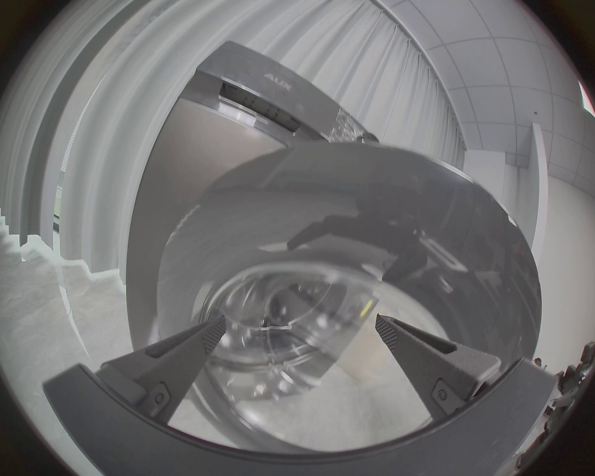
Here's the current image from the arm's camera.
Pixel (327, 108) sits 21.6 centimetres from the camera.
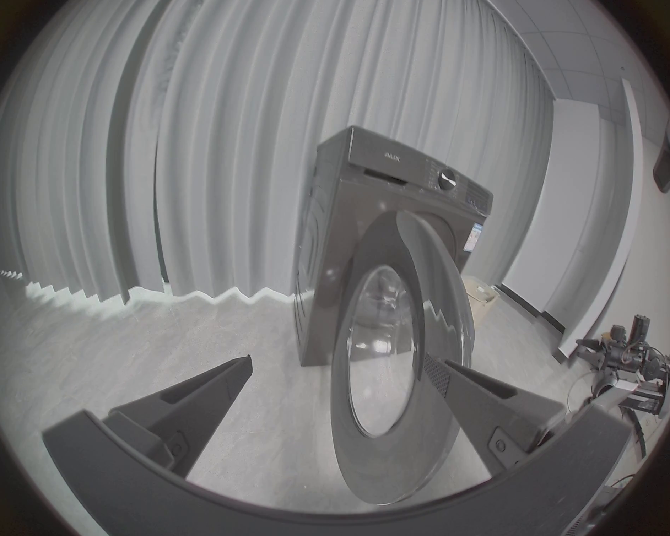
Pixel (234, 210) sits 79.6 centimetres from the camera.
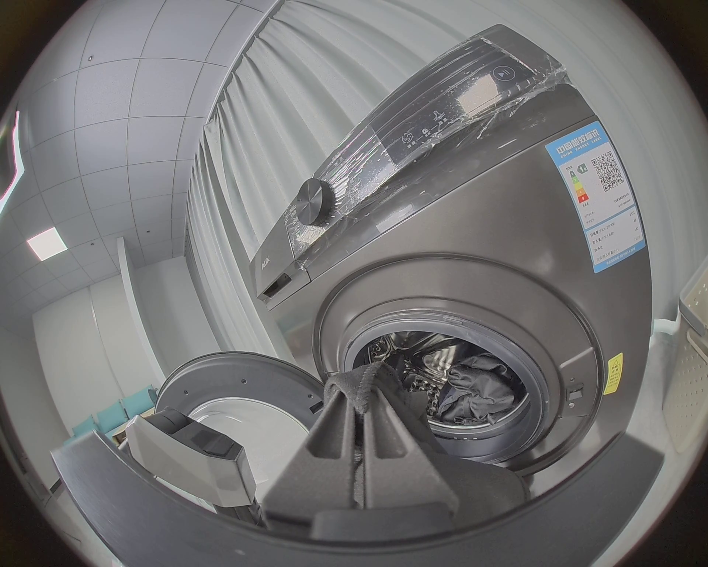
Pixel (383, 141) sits 16.2 centimetres from the camera.
